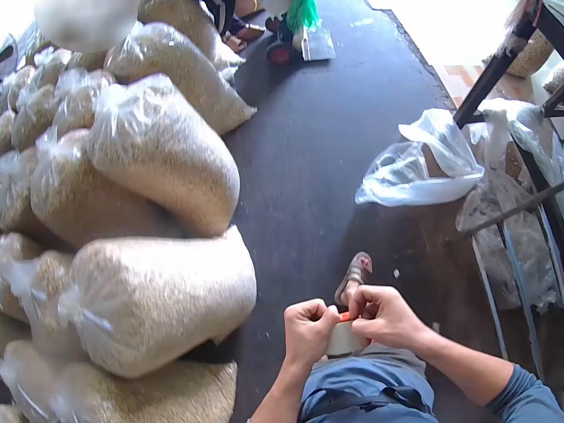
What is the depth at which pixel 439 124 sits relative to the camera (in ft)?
5.302

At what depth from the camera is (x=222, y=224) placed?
1.553 meters

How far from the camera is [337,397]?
46.1 centimetres

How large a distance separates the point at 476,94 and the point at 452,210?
71.8 cm

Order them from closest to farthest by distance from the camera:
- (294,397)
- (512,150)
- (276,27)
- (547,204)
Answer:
(294,397) < (547,204) < (512,150) < (276,27)

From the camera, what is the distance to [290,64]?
2000 millimetres

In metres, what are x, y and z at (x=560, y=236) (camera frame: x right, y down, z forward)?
(1.668, 0.140, 1.159)

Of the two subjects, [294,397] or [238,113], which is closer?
[294,397]

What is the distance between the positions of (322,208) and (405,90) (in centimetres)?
108.8

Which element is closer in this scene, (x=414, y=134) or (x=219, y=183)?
(x=219, y=183)

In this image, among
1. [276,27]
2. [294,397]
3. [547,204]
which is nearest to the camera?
[294,397]

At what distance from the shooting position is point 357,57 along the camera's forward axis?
1.995m

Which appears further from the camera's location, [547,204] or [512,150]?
[512,150]

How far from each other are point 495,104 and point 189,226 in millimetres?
1963

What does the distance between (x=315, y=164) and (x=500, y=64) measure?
1.181 m

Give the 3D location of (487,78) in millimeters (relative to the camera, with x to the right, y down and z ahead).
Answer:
(944, -671, 1034)

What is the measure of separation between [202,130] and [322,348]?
3.457 ft

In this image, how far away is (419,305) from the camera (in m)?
1.455

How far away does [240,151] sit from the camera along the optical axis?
1.816 meters

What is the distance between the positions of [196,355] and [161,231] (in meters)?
0.657

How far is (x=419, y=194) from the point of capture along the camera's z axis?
1.457 metres

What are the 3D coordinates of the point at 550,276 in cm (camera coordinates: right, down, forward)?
(165.6, 40.4, 120.6)

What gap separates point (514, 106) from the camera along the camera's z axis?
1359 millimetres
